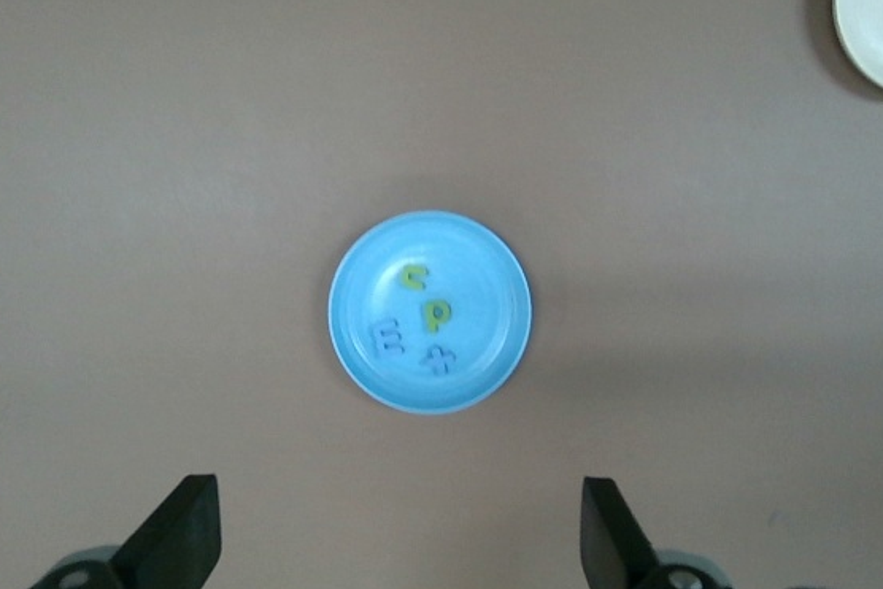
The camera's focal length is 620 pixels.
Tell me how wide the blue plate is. about 201 millimetres
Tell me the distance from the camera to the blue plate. about 625 millimetres
